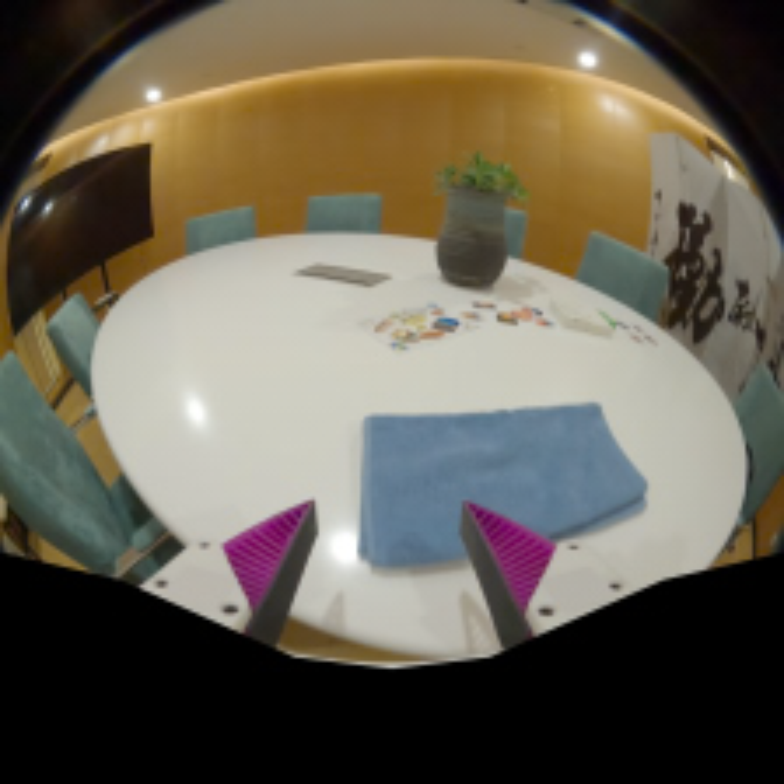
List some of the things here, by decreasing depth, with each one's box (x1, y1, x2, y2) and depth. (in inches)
1. teal chair: [304, 192, 382, 234], 65.5 in
2. teal chair: [186, 206, 256, 256], 61.7 in
3. teal chair: [504, 206, 528, 259], 54.5 in
4. teal chair: [578, 231, 668, 322], 40.1 in
5. dark gray vase: [438, 189, 508, 287], 27.5 in
6. green potted plant: [434, 150, 528, 287], 27.5 in
7. blue towel: [360, 402, 648, 567], 12.0 in

